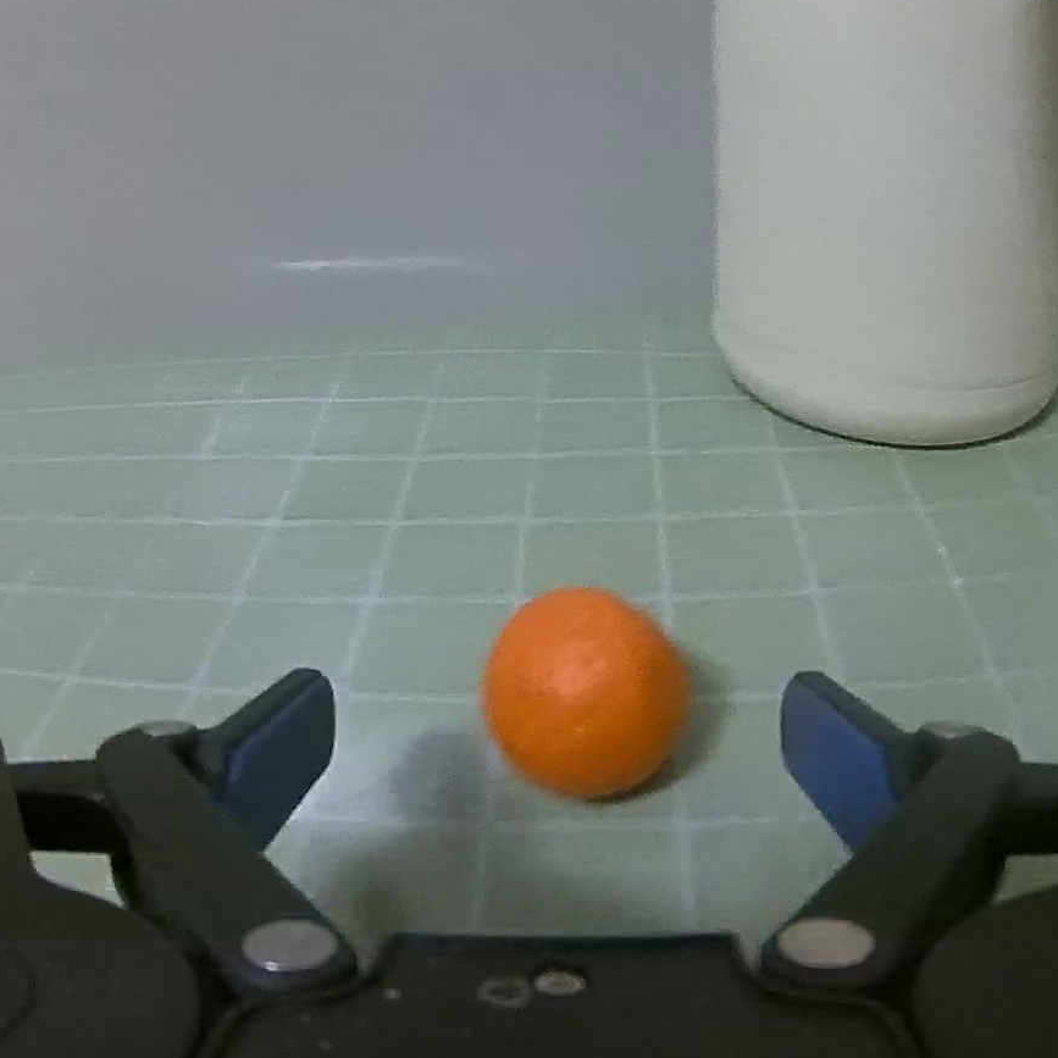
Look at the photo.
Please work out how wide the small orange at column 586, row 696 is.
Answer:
~38 mm
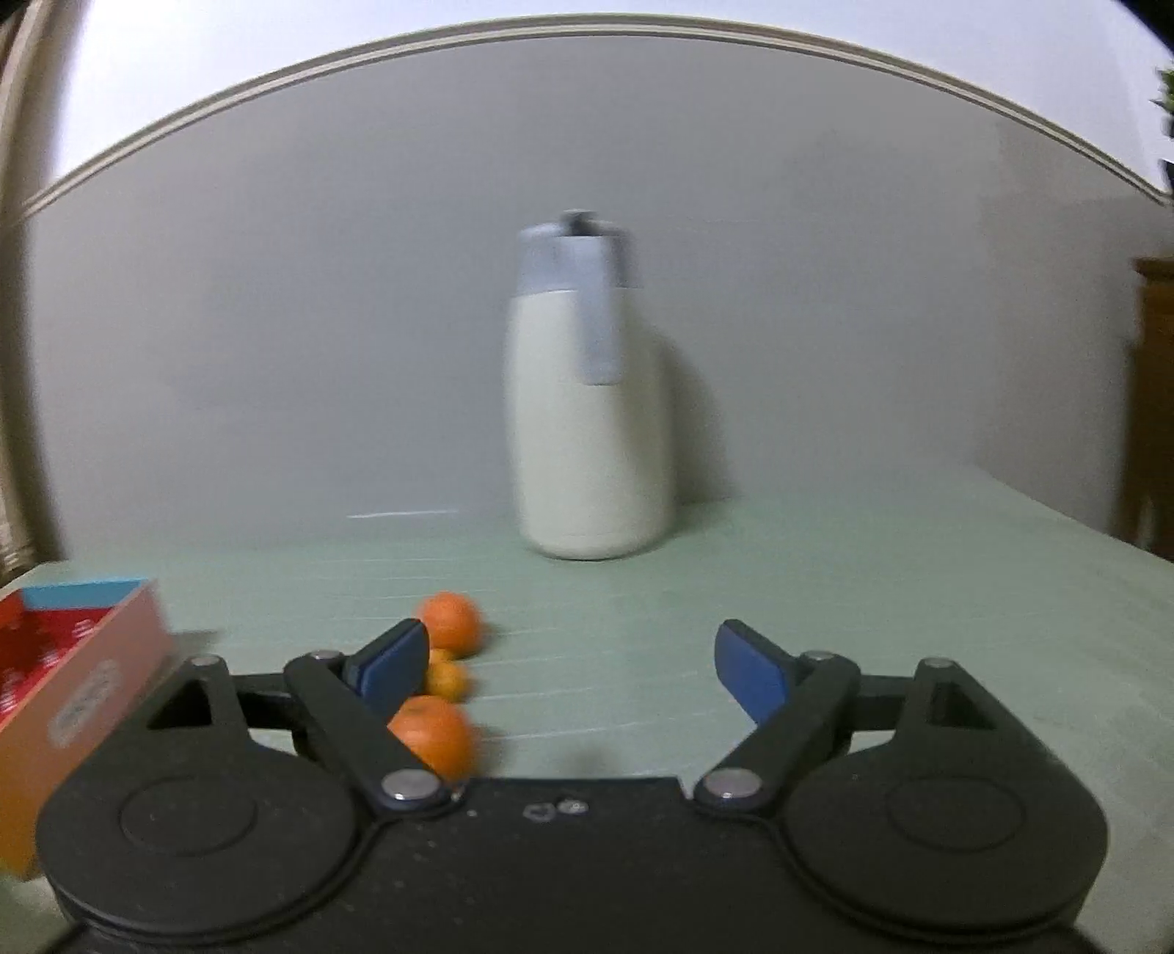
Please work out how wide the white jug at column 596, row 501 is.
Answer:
~129 mm
